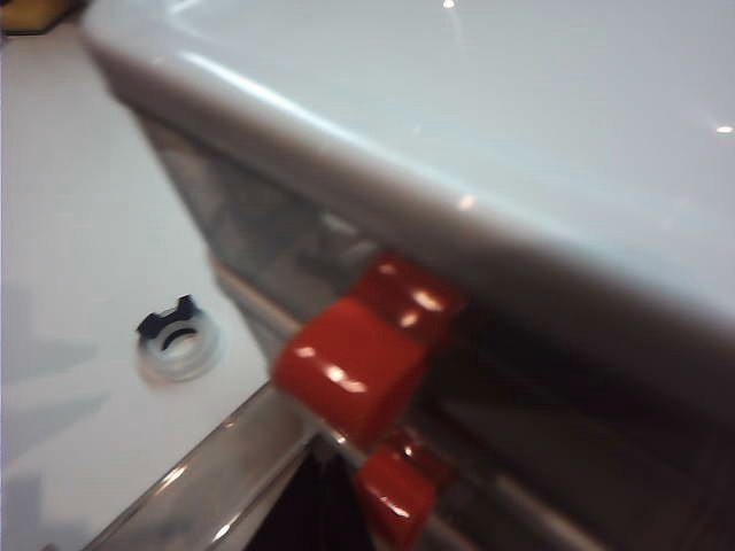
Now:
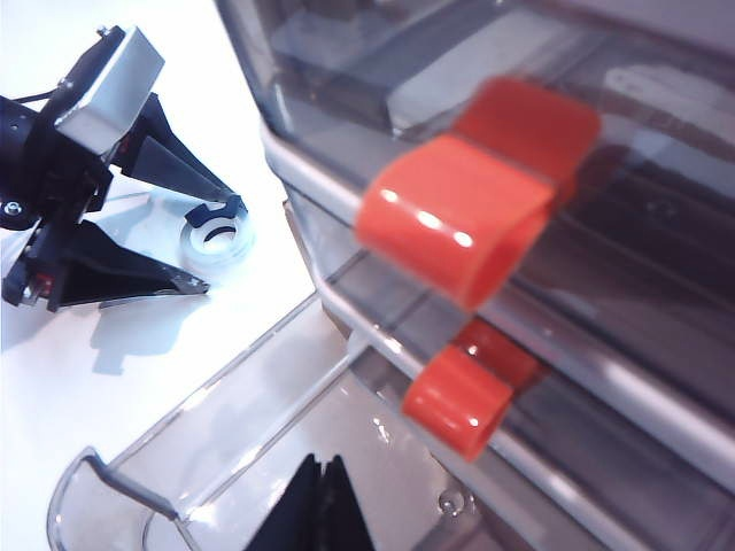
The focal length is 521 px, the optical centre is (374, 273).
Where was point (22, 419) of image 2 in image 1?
out of view
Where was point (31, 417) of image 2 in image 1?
out of view
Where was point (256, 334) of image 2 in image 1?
[222, 409]
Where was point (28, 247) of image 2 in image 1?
out of view
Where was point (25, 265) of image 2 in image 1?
out of view
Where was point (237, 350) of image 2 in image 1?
[203, 427]
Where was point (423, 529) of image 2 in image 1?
out of view
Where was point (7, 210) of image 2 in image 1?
out of view
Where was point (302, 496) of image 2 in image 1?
on the gripper
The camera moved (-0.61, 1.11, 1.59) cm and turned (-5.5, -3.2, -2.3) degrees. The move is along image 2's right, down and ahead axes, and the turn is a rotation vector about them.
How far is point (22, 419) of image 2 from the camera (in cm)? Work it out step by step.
Same point in image 1: out of view, so can't triangulate
Depth ≈ 29.3 cm
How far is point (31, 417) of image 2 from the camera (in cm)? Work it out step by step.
Same point in image 1: out of view, so can't triangulate
Depth ≈ 29.3 cm
